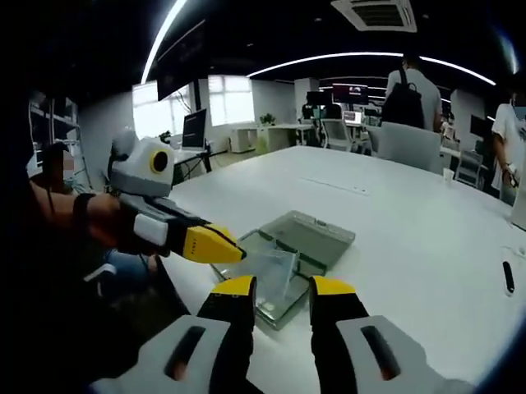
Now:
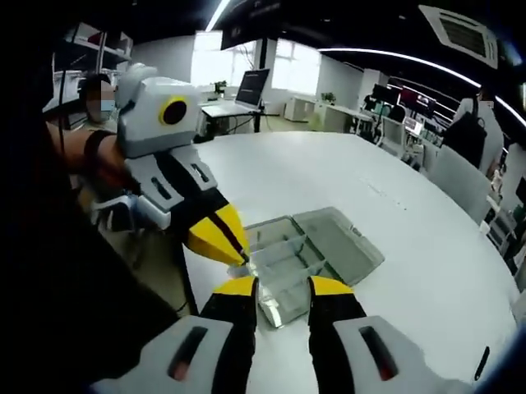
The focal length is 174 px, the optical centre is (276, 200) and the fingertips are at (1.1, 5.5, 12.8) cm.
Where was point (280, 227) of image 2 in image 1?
[251, 240]
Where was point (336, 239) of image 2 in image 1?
[304, 234]
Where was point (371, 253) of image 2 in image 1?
[340, 234]
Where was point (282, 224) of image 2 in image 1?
[252, 238]
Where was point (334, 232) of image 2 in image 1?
[300, 230]
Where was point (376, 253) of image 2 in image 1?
[345, 233]
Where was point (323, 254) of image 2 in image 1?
[295, 248]
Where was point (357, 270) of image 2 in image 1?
[333, 252]
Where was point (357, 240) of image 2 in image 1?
[323, 229]
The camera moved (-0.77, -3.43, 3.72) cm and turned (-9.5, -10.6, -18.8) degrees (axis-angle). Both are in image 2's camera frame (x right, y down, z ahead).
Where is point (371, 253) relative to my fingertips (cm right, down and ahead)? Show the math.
In image 1: (340, 234)
Lens distortion: too large to triangulate
Depth ≈ 28.2 cm
Right of the camera ≈ 17.7 cm
Down from the camera ≈ 10.0 cm
From the fingertips = (right, down, depth) − fingertips = (17.7, 10.0, 28.2) − (1.1, 5.5, 12.8) = (16.6, 4.5, 15.4) cm
Between the fingers? no
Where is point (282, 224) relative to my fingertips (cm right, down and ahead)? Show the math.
In image 1: (252, 238)
Lens distortion: small
With the camera's turn undone = (252, 238) rotated by (9.5, 10.6, 18.8) degrees = (278, 204)
Parallax in y = 204 − 224 = -20 px
Pixels from centre = 204 − 200 = 4 px
Depth = (focal length × move down − pixels from centre × move ahead) ÷ parallax = (174 × (-3.43) − 4 × 3.72) ÷ (-20) = (-596.82 − 14.88) ÷ (-20) = -611.7 ÷ (-20) = 30.6 cm
Right of the camera = (x − centre x) × depth ÷ focal length = (282 − 276) × 30.6 ÷ 174 = 1.1 cm
Down from the camera = (y − centre y) × depth ÷ focal length = (224 − 200) × 30.6 ÷ 174 = 4.2 cm
From the fingertips = (right, down, depth) − fingertips = (1.1, 4.2, 30.6) − (1.1, 5.5, 12.8) = (0.0, -1.3, 17.8) cm
Between the fingers? no
